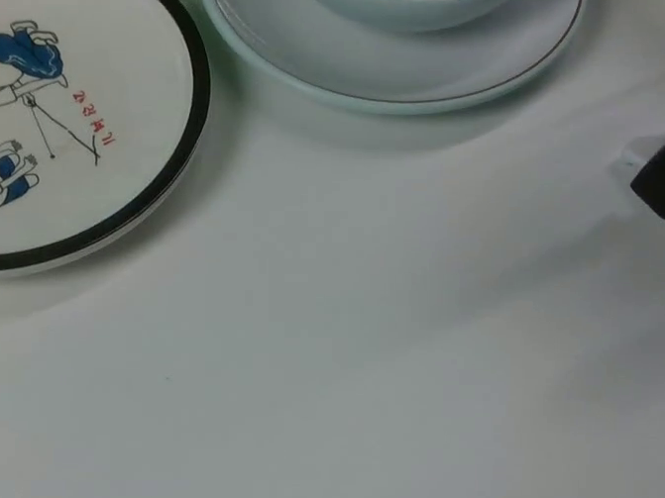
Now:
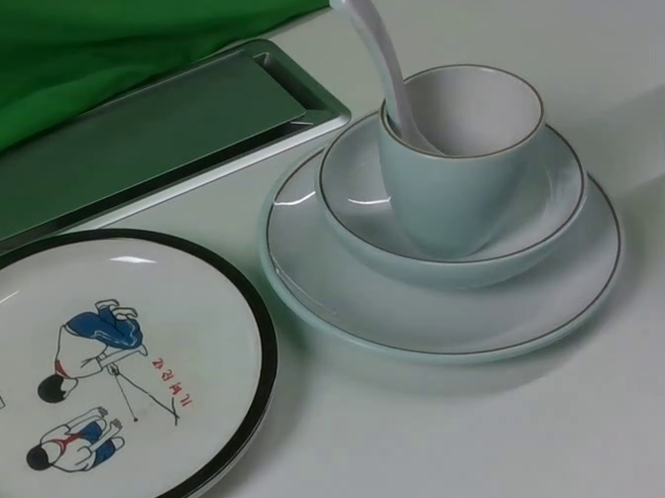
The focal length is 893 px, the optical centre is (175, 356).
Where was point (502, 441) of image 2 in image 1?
[437, 196]
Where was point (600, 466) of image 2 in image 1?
[531, 226]
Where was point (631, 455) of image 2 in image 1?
[564, 217]
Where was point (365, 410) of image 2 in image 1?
[299, 158]
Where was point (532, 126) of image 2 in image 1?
out of view
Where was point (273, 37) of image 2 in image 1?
out of view
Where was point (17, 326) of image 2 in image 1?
out of view
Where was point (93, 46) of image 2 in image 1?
out of view
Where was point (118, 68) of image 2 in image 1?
out of view
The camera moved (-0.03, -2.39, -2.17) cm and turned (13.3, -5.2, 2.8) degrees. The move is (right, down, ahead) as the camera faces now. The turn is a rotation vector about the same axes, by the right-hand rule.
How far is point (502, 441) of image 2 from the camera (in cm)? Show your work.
Match in image 1: (437, 196)
Lens distortion: small
With the camera's turn undone = (437, 196) rotated by (-13.3, 5.2, -2.8) degrees = (520, 389)
Shift in y = 389 - 441 = -52 px
Pixels from centre = 389 - 356 = 33 px
Depth = (focal length · move down - pixels from centre · move ahead) / shift = (893 · (-2.39) - 33 · (-2.17)) / (-52) = (-2134.27 - (-71.61)) / (-52) = -2062.66 / (-52) = 39.7 cm
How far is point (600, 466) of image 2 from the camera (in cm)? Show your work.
Match in image 1: (531, 226)
Lens distortion: small
With the camera's turn undone = (531, 226) rotated by (-13.3, 5.2, -2.8) degrees = (623, 414)
Shift in y = 414 - 466 = -52 px
Pixels from centre = 414 - 356 = 58 px
Depth = (focal length · move down - pixels from centre · move ahead) / shift = (893 · (-2.39) - 58 · (-2.17)) / (-52) = (-2134.27 - (-125.86)) / (-52) = -2008.41 / (-52) = 38.6 cm
